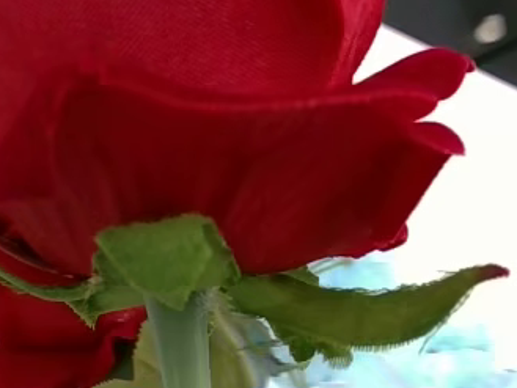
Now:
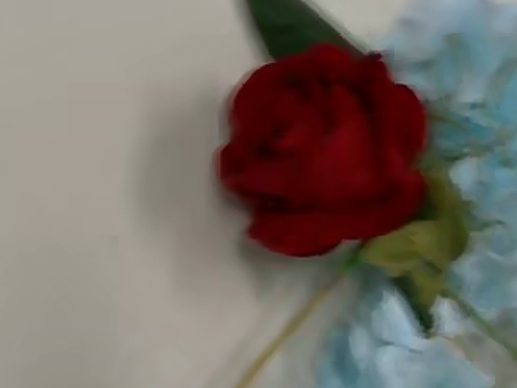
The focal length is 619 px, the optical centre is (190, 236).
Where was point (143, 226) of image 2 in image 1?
out of view
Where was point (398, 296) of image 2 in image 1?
out of view
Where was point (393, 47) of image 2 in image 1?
hidden
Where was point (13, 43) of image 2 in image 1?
out of view
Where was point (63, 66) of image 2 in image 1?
out of view
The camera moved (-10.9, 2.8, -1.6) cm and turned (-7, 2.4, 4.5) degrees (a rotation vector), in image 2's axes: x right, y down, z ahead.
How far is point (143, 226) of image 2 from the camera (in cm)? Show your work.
Match in image 1: out of view, so can't triangulate
Estimated depth ~ 23.7 cm
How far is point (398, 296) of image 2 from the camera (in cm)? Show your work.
Match in image 1: out of view, so can't triangulate
Estimated depth ~ 25.8 cm
